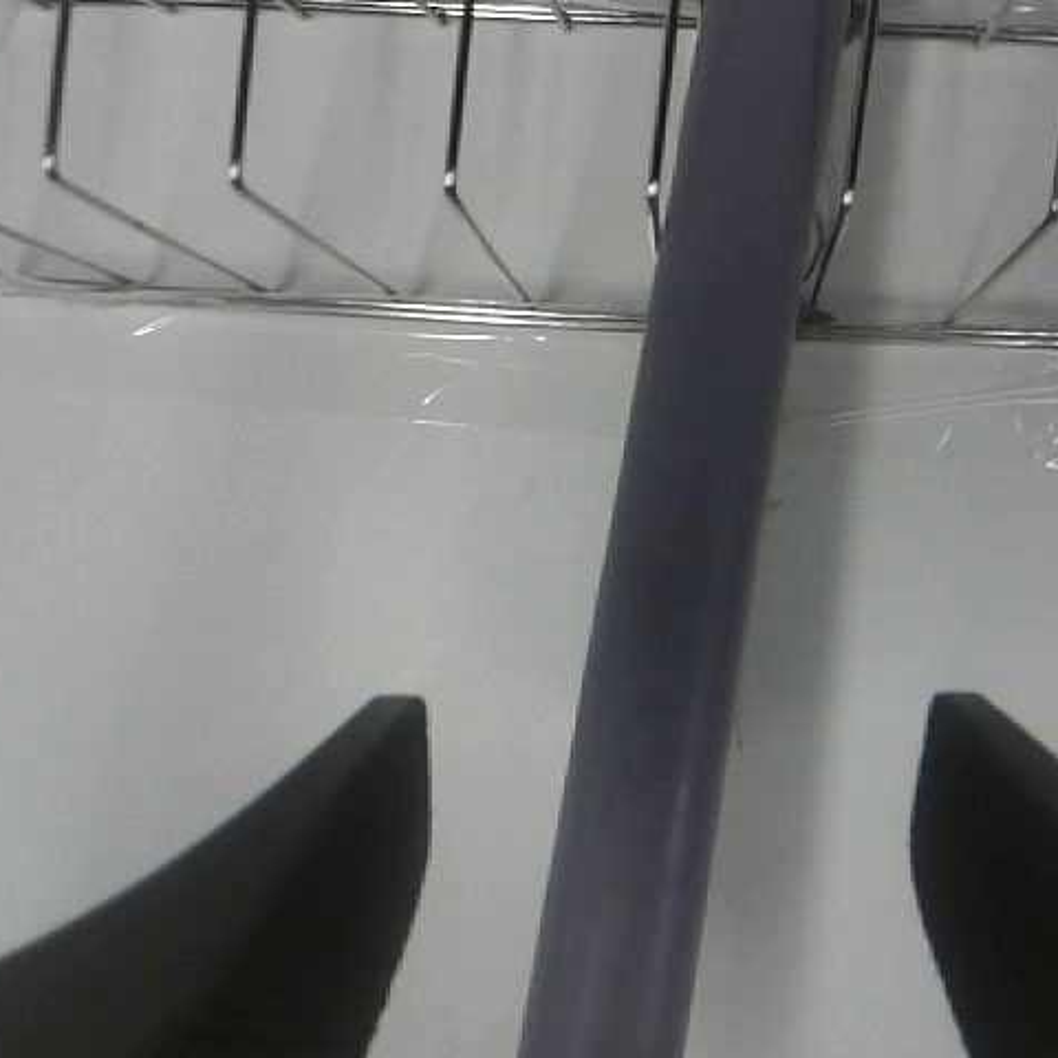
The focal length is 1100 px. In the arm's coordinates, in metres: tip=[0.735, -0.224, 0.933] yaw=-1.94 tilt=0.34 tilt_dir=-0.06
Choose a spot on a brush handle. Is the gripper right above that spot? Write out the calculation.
Brush handle: at (684, 554)
Spot straight below the gripper: (711, 641)
Gap right in the image ≈ -0.006 m
Gap up in the image ≈ 0.016 m
Image right, in the arm's axes = (cos(yaw), sin(yaw)) = (cos(-1.94), sin(-1.94)) = (-0.361, -0.933)
Image up, in the arm's axes = (-sin(yaw), cos(yaw)) = (0.933, -0.361)
Move = gap right × image right + gap up × image up = -0.006 × (-0.361, -0.933) + 0.016 × (0.933, -0.361) = (0.017, 0.000) m
Target = tip + move = (0.735, -0.224) + (0.017, 0.000) = (0.752, -0.224) m
Distance to move = √(0.017² + 0.000²) = 0.017 m
Lined up (within 0.02 m)? 0.017 < 0.02, so yes
